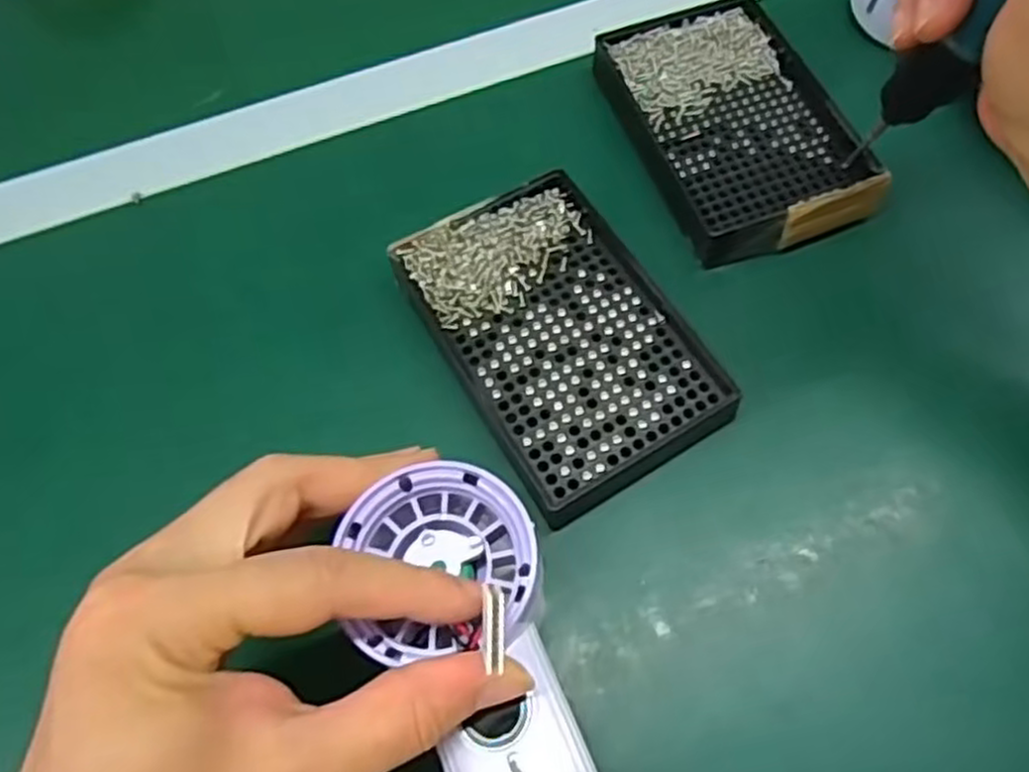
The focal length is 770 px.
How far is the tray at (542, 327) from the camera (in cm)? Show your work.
Endpoints: (486, 198), (654, 470)
Physical span ≈ 13.3 cm
Span in the image = √((654 − 486)² + (470 − 198)²) = 320 px
Distance from the camera = focal length × physical span / span in the image = 770 × 13.3 / 320 = 32.0 cm
